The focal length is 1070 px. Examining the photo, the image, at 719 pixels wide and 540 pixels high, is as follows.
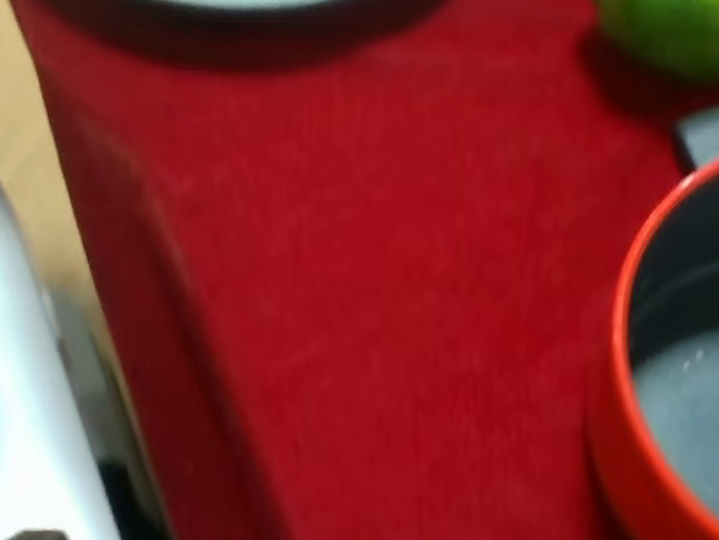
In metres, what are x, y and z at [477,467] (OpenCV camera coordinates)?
(0.039, 0.066, 0.352)

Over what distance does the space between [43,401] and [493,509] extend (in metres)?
0.281

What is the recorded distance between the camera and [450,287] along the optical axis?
0.382 m

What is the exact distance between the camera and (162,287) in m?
0.394

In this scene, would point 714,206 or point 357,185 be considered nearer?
point 714,206

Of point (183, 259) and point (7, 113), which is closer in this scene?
point (183, 259)

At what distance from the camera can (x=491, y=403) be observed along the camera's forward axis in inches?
14.24

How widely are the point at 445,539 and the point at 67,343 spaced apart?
44.1cm

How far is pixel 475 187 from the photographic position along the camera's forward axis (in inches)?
15.79

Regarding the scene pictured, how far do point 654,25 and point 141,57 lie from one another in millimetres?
195

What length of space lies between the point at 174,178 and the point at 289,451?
11.4 cm

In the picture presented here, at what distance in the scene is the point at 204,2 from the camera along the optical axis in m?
0.415

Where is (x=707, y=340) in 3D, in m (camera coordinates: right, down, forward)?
(0.121, 0.024, 0.365)

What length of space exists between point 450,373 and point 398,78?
125 millimetres

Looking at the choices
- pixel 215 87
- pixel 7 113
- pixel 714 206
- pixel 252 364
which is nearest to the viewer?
pixel 714 206

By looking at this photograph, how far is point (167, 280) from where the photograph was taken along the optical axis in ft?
1.286

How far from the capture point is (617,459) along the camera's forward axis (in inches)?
12.28

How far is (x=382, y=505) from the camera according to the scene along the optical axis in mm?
347

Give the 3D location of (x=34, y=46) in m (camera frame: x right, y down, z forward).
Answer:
(-0.124, -0.085, 0.431)

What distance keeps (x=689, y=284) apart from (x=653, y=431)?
57 millimetres

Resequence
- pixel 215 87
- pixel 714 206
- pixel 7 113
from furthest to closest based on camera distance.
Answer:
pixel 7 113 → pixel 215 87 → pixel 714 206

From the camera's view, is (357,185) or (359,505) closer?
(359,505)

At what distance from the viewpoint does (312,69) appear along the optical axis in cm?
42.6
